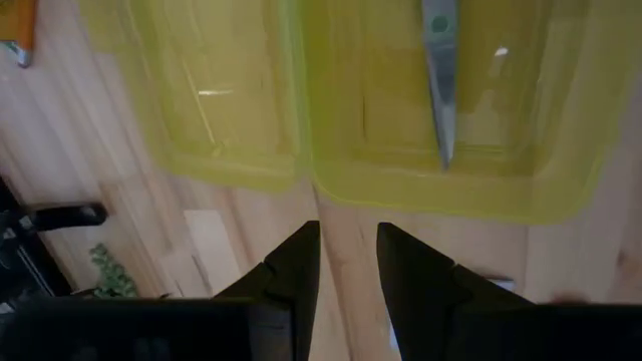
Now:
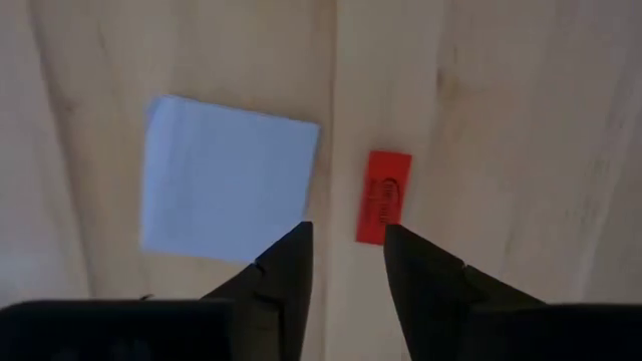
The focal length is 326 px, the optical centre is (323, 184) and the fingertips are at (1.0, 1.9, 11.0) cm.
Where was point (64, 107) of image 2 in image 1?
[337, 264]
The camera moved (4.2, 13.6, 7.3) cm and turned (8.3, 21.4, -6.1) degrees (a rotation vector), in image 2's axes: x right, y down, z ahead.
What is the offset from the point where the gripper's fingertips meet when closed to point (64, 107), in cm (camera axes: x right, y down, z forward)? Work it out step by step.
In image 1: (337, 264)
Lens distortion: small
Without the rotation = (337, 264) rotated by (-8.3, -21.4, 6.1) degrees = (196, 318)
Shift in y = 318 - 107 = 211 px
Pixels from centre = 318 - 184 = 134 px
Depth = (focal length · move down - pixels from centre · move ahead) / shift = (326 · 13.6 - 134 · 7.3) / 211 = (4433.6 - 978.2) / 211 = 3455.4 / 211 = 16.4 cm
Right of the camera ≈ -13.2 cm
Down from the camera ≈ -3.9 cm
From the fingertips = (right, down, depth) - fingertips = (-13.2, -3.9, 16.4) - (1.0, 1.9, 11.0) = (-14.2, -5.8, 5.4) cm
Between the fingers? no
